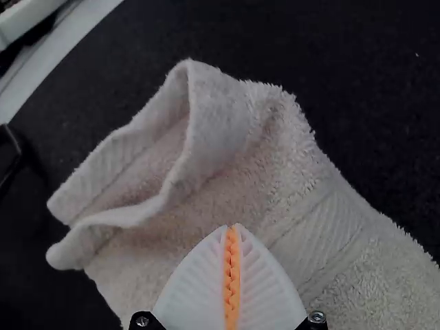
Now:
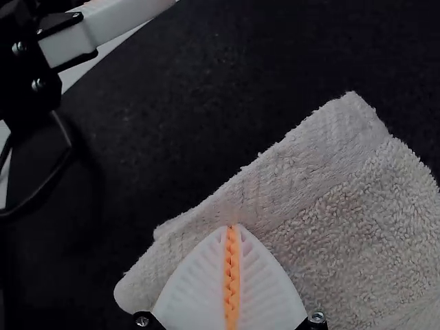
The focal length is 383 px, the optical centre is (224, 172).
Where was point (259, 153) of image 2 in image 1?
[165, 134]
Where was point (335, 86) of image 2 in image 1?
[230, 64]
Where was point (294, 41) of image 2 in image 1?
[198, 32]
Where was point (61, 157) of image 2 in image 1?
[12, 164]
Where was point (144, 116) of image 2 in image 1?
[78, 119]
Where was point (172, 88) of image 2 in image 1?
[100, 91]
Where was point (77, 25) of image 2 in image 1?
out of view
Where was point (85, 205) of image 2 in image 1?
[35, 204]
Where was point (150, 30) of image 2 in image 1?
[85, 43]
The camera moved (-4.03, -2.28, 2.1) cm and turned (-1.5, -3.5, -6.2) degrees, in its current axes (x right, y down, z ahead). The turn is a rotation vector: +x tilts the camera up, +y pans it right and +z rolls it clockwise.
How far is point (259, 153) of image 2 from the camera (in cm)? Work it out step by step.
In image 1: (165, 134)
Lens distortion: small
With the camera's turn undone = (165, 134) rotated by (1.5, 3.5, 6.2) degrees = (194, 119)
Parallax in x = 194 − 259 = -65 px
Pixels from centre = 194 − 224 = -30 px
Depth = (focal length × move right − pixels from centre × move ahead) / parallax = (383 × (-4.03) − (-30) × 2.1) / (-65) = (-1543.49 − (-63)) / (-65) = -1480.49 / (-65) = 22.8 cm
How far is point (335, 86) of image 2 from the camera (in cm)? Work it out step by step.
In image 1: (230, 64)
Lens distortion: too large to triangulate
Estimated depth ≈ 21.4 cm
